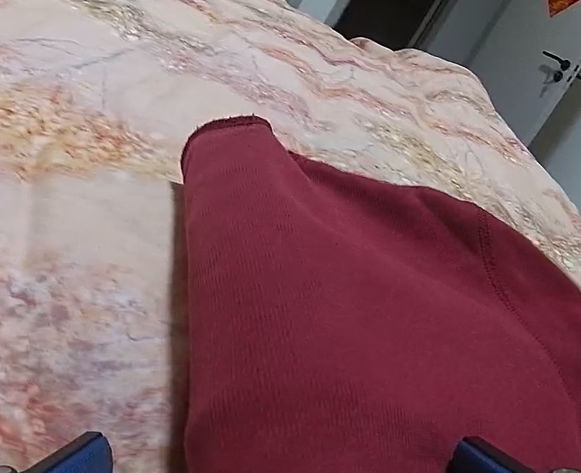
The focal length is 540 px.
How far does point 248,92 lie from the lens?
1.652 feet

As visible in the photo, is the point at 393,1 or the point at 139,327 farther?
the point at 393,1

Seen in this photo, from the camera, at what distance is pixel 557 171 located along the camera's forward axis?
247.8 cm

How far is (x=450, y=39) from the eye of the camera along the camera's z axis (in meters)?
4.055

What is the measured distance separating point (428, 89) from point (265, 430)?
1.268 m

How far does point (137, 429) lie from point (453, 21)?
4483mm

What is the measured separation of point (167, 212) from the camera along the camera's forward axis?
25.4 centimetres

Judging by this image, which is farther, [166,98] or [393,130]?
[393,130]

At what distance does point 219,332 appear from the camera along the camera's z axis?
152mm

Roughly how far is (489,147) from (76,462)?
2.841 feet

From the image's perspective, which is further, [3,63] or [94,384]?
[3,63]

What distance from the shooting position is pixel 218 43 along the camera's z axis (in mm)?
628

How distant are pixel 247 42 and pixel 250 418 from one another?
26.30 inches

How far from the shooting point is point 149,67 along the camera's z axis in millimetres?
448

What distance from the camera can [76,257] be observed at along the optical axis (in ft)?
0.645

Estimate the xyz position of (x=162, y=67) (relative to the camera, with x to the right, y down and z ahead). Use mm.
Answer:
(-114, -156, 459)

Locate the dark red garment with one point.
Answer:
(370, 333)

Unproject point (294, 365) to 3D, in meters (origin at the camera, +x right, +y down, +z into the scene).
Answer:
(0.001, 0.033, 0.135)
